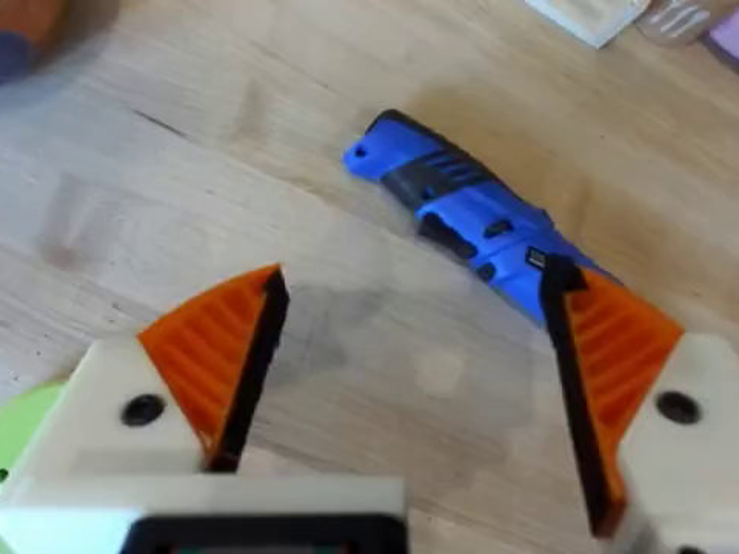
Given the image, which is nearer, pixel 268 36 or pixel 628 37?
pixel 268 36

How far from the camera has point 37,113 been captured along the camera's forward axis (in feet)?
1.059

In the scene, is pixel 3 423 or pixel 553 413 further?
pixel 553 413

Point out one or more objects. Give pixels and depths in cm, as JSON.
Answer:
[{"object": "screwdriver", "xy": [490, 223], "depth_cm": 31.9}]

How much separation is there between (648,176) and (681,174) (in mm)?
29

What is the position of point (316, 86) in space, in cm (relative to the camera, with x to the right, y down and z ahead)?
(-3.4, -12.2, 36.1)

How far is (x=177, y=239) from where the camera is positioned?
326 millimetres

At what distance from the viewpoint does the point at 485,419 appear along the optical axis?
1.133 ft

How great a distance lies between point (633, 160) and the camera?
40.3 centimetres

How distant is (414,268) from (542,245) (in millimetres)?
80

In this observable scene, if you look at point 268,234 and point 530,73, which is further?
point 530,73

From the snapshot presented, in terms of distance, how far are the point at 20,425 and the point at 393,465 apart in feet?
0.630

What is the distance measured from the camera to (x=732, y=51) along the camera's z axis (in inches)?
15.52

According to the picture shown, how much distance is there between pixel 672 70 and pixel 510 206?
219 millimetres

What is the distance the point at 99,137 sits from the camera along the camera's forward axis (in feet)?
1.073

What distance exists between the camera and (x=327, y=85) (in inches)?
14.27

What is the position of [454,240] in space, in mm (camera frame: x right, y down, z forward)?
(50, -21, 330)

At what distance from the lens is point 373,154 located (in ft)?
1.068
